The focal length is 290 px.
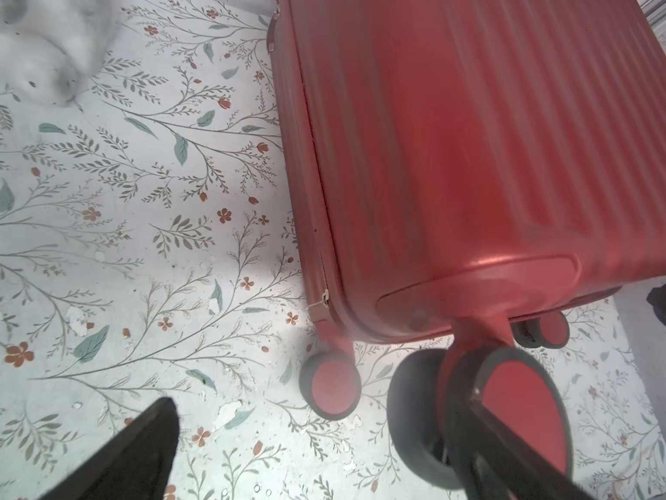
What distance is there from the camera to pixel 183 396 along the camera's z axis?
0.26m

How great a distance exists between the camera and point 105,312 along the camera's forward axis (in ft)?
0.84

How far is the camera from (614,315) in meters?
0.54

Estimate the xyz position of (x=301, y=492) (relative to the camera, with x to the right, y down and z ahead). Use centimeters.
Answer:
(-3.0, 21.9, 28.0)

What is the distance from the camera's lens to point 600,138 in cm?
17.1

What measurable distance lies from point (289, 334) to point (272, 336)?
1.9cm

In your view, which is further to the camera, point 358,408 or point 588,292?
point 358,408

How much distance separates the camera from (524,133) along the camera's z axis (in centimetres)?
14.7

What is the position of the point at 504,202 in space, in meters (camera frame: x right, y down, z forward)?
(0.075, -0.019, 0.129)

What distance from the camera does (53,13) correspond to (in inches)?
9.87

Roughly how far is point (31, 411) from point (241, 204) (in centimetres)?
24.3

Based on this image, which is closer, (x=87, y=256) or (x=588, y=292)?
(x=588, y=292)

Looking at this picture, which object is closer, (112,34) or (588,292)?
(588,292)

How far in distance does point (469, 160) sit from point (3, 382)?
1.185 feet

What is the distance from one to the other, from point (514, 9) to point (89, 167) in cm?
37.4

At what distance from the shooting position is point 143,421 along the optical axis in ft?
0.26

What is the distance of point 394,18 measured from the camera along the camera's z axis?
14.4 centimetres

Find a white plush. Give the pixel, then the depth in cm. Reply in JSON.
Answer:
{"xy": [41, 44], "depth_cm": 24.4}
